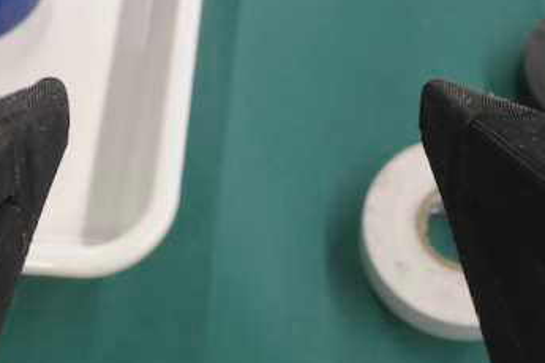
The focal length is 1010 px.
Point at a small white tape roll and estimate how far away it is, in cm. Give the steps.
Pixel: (422, 286)
Edge pixels: (383, 170), (433, 333)
Size in the image = √((433 − 383)² + (333 − 170)²) = 170 px
True size ≈ 6.5 cm
Depth = focal length × true size / size in the image = 1010 × 6.5 / 170 = 38.6 cm
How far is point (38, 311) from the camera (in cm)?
39.1
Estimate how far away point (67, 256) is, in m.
0.358
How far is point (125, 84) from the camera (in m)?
0.443
